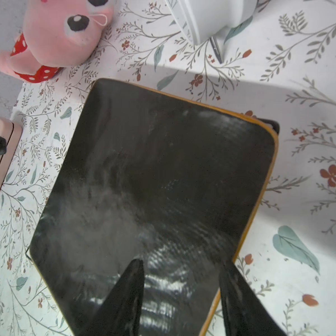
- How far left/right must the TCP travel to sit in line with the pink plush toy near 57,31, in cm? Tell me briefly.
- I'd say 15.9 cm to the left.
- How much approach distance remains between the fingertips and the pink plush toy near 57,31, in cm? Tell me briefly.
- Around 23.1 cm to go.
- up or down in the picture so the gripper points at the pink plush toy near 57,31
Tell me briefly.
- Go up to aim at the pink plush toy near 57,31.
